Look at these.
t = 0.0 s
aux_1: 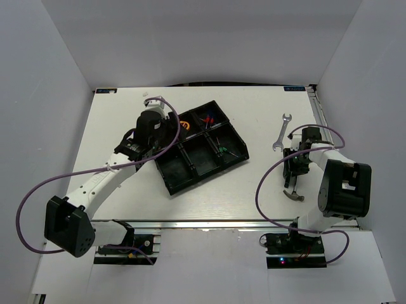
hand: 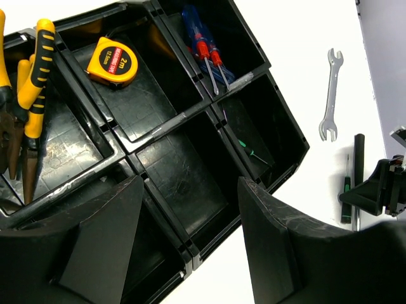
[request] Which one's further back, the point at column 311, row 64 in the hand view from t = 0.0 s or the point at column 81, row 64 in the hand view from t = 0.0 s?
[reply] The point at column 311, row 64 in the hand view from t = 0.0 s, by depth.
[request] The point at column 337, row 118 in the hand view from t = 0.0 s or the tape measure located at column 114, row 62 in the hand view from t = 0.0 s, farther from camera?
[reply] Probably the point at column 337, row 118 in the hand view from t = 0.0 s.
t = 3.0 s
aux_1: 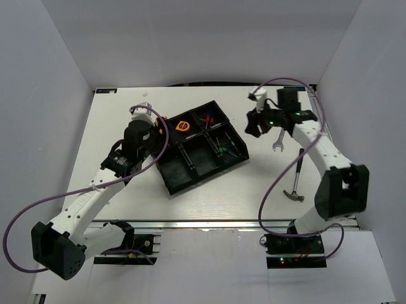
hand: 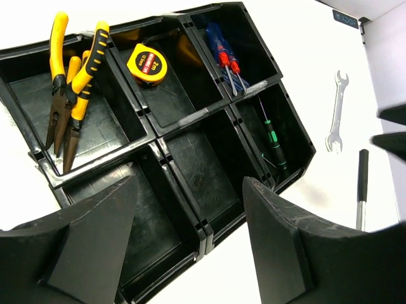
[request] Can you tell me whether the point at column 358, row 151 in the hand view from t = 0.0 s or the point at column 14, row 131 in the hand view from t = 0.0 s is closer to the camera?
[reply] The point at column 14, row 131 in the hand view from t = 0.0 s is nearer the lens.
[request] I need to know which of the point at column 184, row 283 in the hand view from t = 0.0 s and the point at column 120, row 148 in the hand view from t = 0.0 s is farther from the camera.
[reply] I think the point at column 184, row 283 in the hand view from t = 0.0 s.
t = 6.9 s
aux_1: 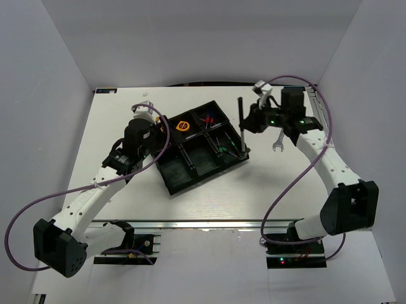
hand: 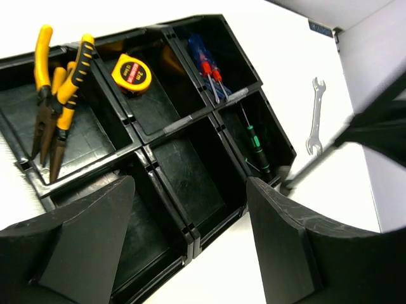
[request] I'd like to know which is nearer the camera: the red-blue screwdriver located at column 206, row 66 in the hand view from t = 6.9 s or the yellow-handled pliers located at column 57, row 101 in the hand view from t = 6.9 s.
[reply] The yellow-handled pliers is closer to the camera.
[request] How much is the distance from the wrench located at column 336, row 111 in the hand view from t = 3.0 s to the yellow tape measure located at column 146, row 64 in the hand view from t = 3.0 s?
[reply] It comes to 45.5 cm.
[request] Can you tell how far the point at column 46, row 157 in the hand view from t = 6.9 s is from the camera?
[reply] 30.6 cm or so.
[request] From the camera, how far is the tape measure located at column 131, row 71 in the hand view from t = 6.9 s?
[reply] About 37.7 cm.
